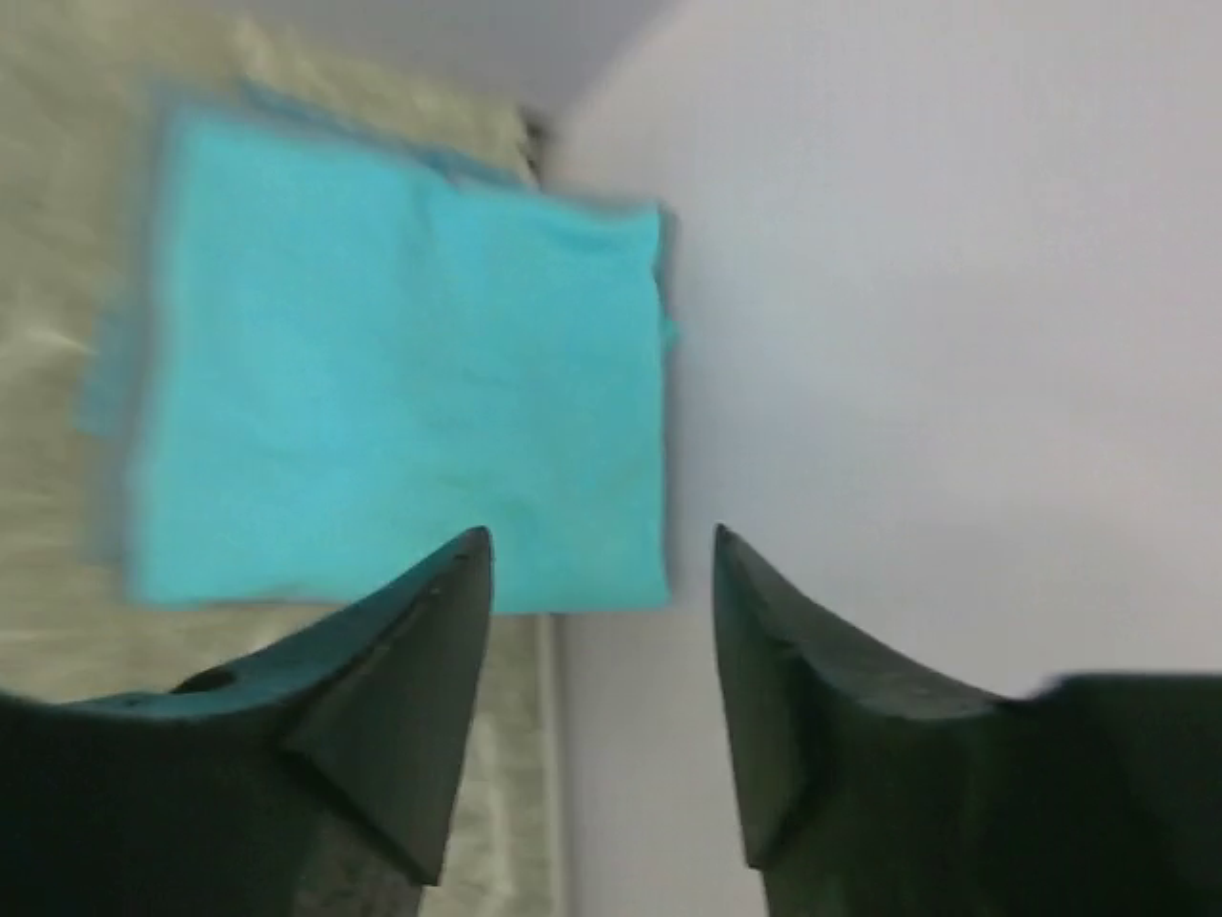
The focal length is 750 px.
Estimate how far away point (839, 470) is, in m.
0.323
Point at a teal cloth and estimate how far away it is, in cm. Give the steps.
Location: (409, 358)
Opposite edges: (158, 354), (662, 366)
Apparent span = sqrt((662 - 158)**2 + (366 - 354)**2) = 504 px
Real span ~ 22.7 cm
Depth = focal length * real span / apparent span = 750 * 22.7 / 504 = 33.8 cm
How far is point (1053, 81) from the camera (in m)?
0.252
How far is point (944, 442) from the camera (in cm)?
28.2
